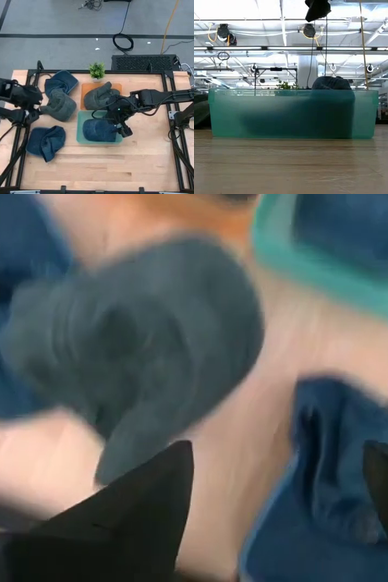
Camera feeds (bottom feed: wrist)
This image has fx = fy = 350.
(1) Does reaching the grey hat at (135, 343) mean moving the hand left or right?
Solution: The answer is left.
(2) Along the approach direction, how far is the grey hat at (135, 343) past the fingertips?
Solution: 171 millimetres from the fingertips.
